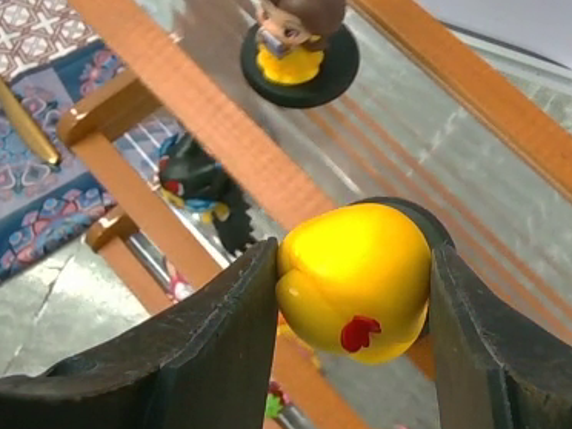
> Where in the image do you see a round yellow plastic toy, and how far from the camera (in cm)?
(348, 295), 13.1 centimeters
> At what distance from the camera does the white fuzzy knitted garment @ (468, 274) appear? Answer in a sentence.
No white fuzzy knitted garment in view, so I can't say.
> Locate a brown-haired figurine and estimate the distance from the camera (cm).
(297, 16), 18.8 centimeters
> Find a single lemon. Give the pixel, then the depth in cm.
This image doesn't seem to have a single lemon in it.
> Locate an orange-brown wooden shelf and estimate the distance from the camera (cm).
(563, 151), 21.5 centimeters
